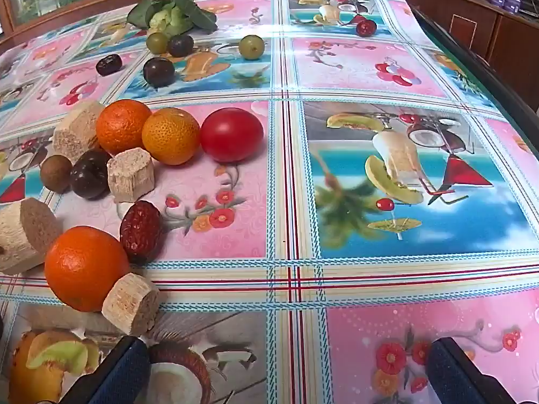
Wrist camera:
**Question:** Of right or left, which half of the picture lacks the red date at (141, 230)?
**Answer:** right

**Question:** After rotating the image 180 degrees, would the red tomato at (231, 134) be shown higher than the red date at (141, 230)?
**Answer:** no

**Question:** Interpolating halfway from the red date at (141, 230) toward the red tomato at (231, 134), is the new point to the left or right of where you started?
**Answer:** right

